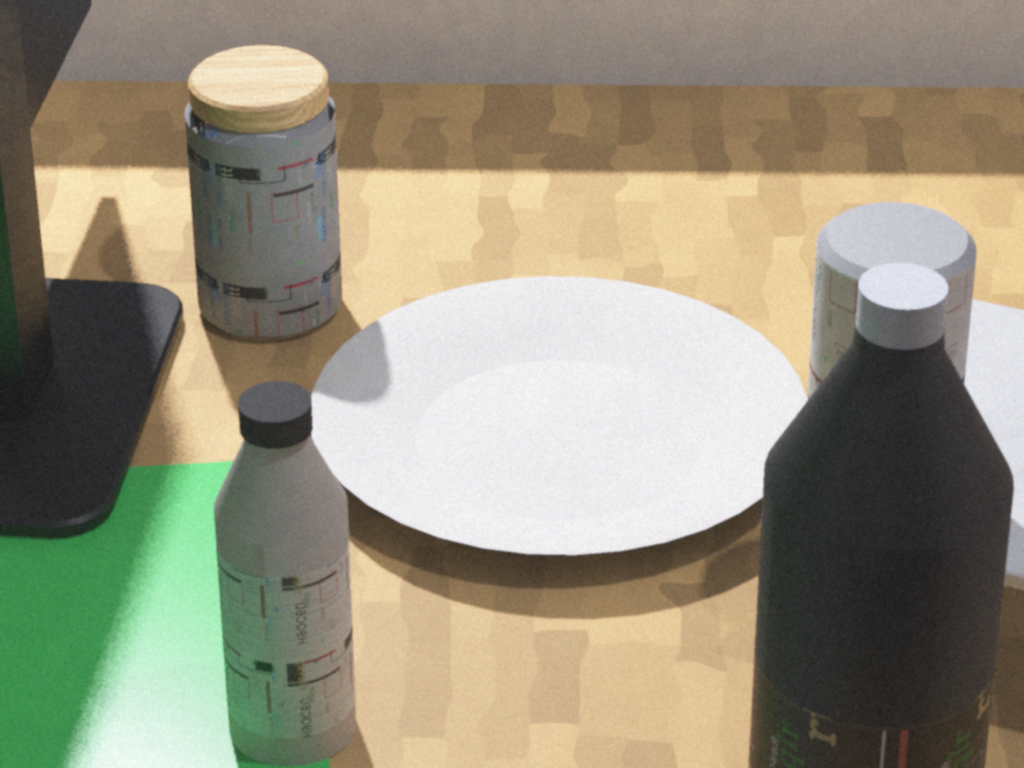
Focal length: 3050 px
**Question:** Please tell me the depth of the bottle located at (x=284, y=586) as seen from the camera. Report lengths in cm. Number only.
**Answer:** 125

**Question:** What's the distance between the bottle located at (x=284, y=586) and the plate located at (x=555, y=414)? Report lengths in cm. Number only.
**Answer:** 30

**Question:** What is the distance between the camera and the jar located at (x=264, y=192)? Report lengths in cm. Number only.
**Answer:** 153

**Question:** What depth does the camera see the point at (x=505, y=366) at? Report lengths in cm. Number only.
**Answer:** 155

**Question:** the depth at the point at (x=374, y=357)? Report lengths in cm. Number only.
**Answer:** 154

